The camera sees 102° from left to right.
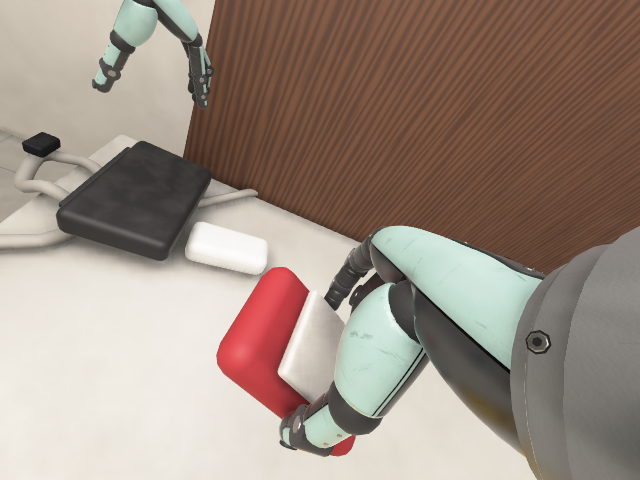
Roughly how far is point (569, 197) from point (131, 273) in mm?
1078

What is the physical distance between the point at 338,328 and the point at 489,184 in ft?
2.358

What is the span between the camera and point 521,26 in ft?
1.550

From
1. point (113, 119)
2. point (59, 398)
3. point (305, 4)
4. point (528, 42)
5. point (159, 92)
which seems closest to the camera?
point (59, 398)

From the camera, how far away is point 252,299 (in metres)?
0.156

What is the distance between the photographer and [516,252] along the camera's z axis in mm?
891

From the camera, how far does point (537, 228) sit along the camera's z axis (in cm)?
81.3

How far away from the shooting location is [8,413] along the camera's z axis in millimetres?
291

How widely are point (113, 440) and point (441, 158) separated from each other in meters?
0.790

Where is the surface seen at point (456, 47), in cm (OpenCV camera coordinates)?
(26.0, -36.6, 49.5)

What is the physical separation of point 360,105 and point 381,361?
0.591m

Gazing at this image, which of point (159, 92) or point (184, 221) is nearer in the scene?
point (184, 221)

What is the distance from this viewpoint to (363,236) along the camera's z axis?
2.771ft

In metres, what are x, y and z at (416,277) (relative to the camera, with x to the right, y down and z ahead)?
(0.031, 0.012, 0.083)

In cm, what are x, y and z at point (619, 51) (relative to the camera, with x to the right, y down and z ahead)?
(57.2, -36.0, 49.7)

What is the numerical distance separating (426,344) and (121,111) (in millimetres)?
1596

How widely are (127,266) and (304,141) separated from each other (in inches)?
17.53

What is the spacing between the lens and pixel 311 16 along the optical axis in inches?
18.33

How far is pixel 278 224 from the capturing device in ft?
2.354

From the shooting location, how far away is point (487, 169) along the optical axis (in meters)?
0.673

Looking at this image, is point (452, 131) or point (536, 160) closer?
point (452, 131)

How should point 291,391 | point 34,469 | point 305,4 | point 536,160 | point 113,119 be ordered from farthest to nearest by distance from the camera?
point 113,119 → point 536,160 → point 305,4 → point 34,469 → point 291,391

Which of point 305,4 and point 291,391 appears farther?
point 305,4
